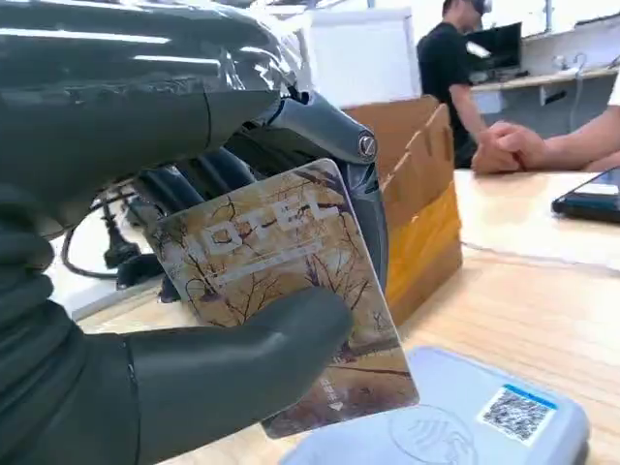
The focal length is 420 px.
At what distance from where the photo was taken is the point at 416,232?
279 millimetres

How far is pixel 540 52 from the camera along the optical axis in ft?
8.082

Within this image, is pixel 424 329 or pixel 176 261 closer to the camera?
pixel 176 261

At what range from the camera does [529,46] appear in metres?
2.510

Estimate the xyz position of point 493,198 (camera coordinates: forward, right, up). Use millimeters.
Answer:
(484, 222, 41)

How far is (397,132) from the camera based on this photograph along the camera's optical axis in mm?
332

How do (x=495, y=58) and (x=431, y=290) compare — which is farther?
(x=495, y=58)

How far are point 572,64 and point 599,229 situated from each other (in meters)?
2.532

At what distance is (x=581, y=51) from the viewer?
228.8 cm

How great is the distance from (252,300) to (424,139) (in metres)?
0.200

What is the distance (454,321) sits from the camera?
0.271m

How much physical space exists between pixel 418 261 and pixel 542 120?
259.0 centimetres

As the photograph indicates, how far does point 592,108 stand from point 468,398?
8.692 ft

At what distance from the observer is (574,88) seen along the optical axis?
2.237m

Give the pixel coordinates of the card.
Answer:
(287, 292)

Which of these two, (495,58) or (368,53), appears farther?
(495,58)

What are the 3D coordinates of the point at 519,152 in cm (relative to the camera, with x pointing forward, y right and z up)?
(56.5, 29.8, 11.3)

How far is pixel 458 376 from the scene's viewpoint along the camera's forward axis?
0.179 meters
